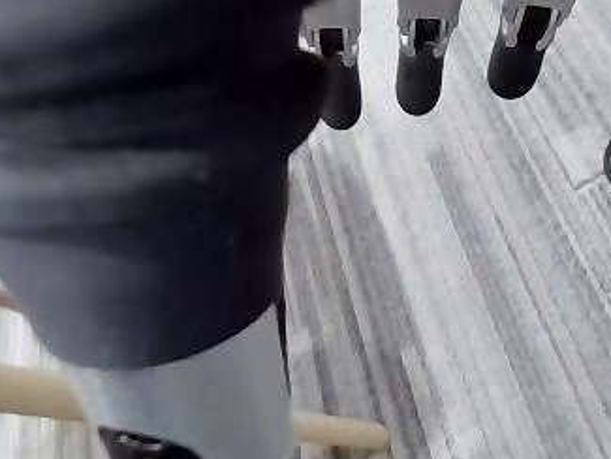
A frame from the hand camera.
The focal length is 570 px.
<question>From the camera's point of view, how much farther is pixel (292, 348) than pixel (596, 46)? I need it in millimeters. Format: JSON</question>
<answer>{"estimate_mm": 174}</answer>
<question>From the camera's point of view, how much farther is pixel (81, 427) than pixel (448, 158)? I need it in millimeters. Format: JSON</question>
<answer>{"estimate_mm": 289}</answer>
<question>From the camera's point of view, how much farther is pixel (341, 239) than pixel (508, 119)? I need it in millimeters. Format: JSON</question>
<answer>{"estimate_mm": 120}</answer>
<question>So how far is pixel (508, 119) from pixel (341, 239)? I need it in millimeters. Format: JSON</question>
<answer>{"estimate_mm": 228}</answer>
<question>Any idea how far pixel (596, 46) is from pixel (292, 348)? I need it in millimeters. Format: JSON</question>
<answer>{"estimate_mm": 442}</answer>
